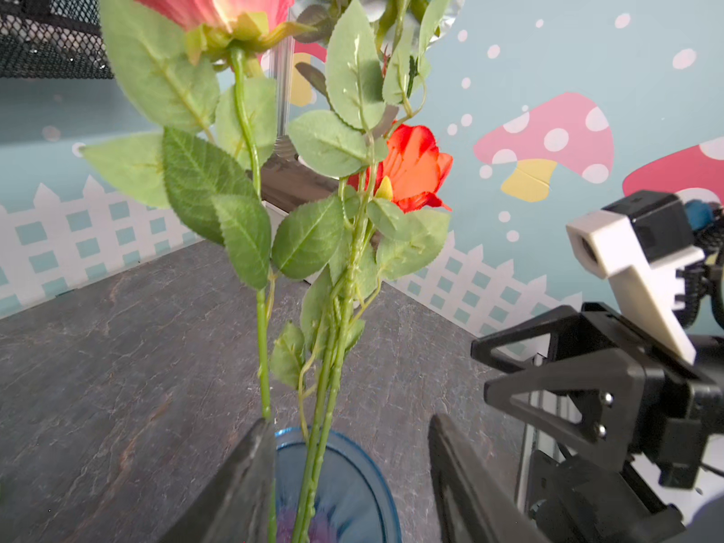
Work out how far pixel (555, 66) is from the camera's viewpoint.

0.445 m

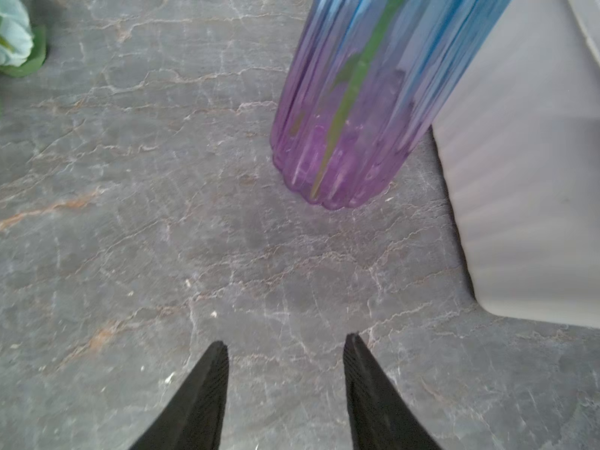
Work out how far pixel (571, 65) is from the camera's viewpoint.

0.144 m

